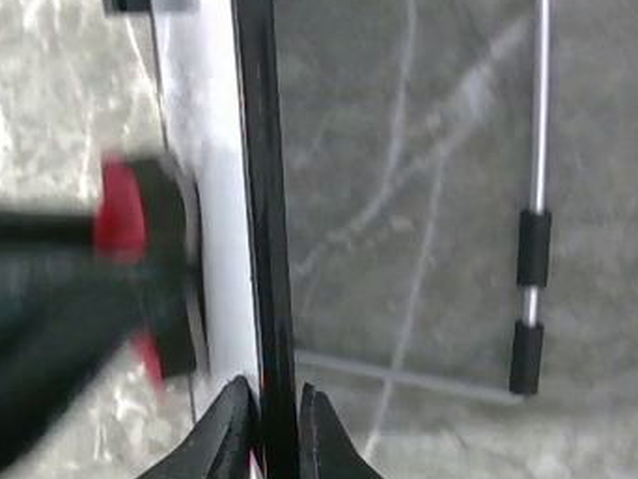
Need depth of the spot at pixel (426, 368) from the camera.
29.0 cm
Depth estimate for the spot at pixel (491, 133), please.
25.8 cm
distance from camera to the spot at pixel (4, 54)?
38.3 cm
